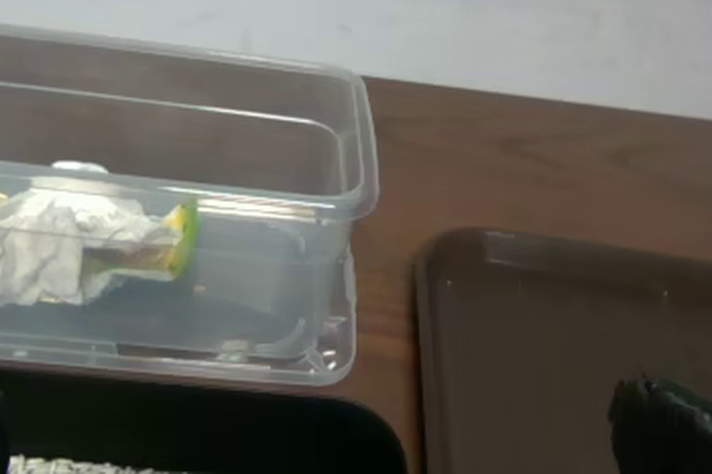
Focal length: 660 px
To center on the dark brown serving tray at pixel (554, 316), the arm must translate right.
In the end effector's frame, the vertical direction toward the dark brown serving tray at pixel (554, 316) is down.
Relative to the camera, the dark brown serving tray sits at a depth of 362 millimetres.
